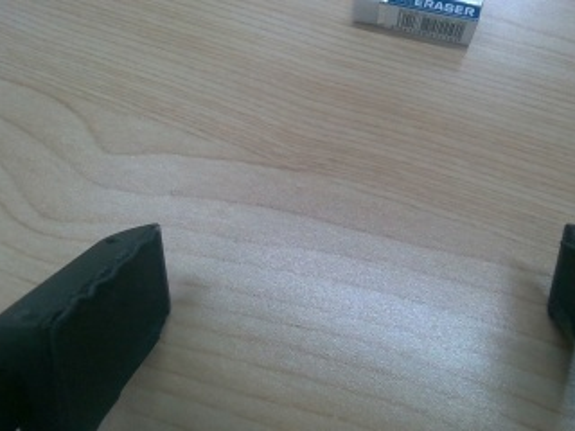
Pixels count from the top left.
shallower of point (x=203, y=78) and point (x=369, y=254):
point (x=369, y=254)
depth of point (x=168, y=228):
4 in
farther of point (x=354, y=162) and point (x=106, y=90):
point (x=106, y=90)
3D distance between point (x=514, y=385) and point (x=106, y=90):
6 in
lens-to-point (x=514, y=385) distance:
3 in
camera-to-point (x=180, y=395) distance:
4 in
